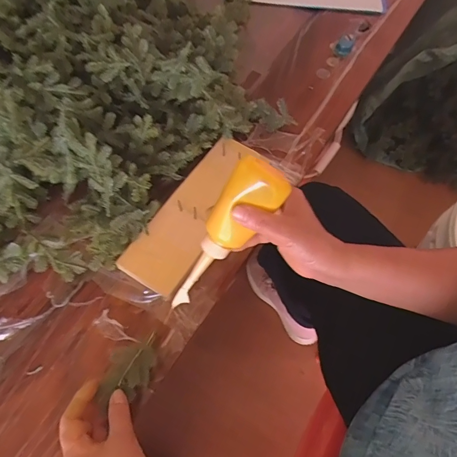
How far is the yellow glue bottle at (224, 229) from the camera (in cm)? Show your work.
Edge pixels: (269, 164), (174, 308)
True size ~ 17.5 cm
Apparent size = sqrt((269 - 174)**2 + (308 - 164)**2) = 173 px
Focal length ~ 370 px
Depth = focal length * true size / apparent size = 370 * 17.5 / 173 = 37.4 cm
